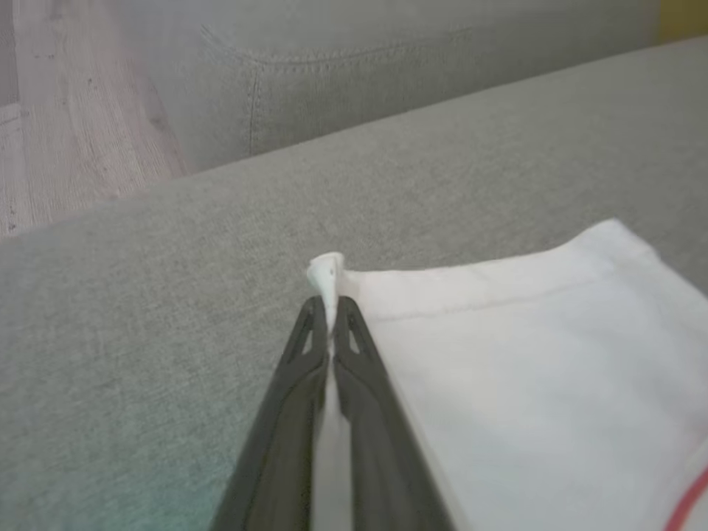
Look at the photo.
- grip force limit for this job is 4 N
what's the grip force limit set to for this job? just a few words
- 4 N
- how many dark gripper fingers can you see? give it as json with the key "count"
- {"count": 2}
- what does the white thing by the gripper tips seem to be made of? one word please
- fabric
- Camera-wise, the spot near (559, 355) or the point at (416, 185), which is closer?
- the spot near (559, 355)
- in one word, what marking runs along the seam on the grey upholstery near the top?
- stitching
